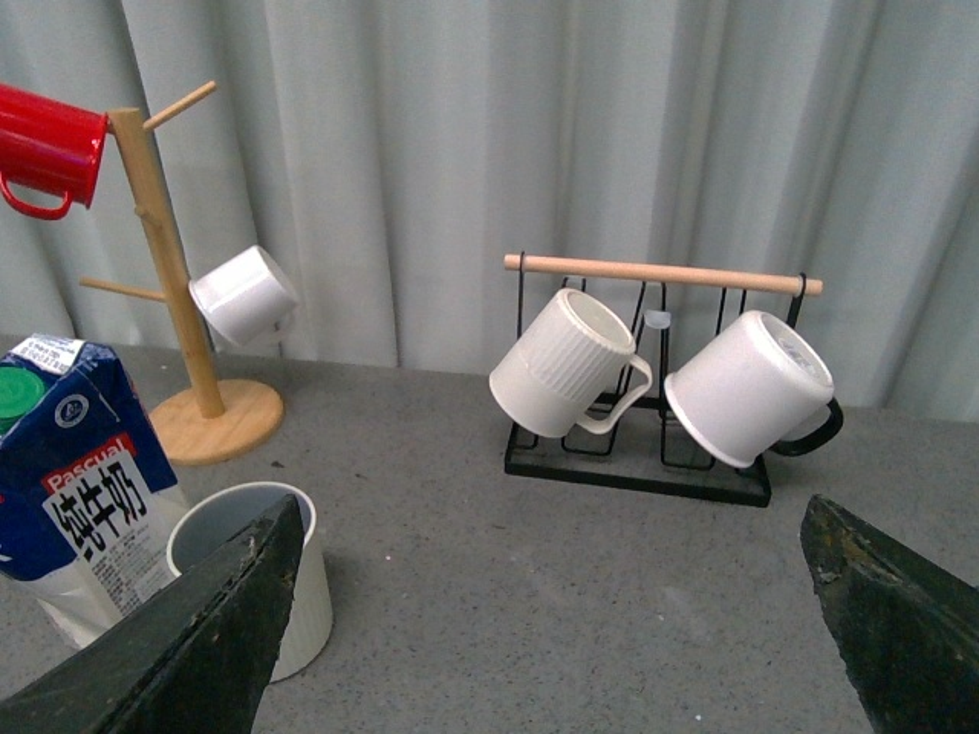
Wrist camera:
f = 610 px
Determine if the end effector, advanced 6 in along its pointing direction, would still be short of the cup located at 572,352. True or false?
True
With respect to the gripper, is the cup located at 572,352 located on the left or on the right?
Right
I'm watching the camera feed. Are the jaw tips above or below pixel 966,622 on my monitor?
Above
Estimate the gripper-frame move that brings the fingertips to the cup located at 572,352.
Right by 2.0 in, then down by 5.6 in, then forward by 12.7 in
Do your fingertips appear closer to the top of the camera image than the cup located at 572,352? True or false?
False
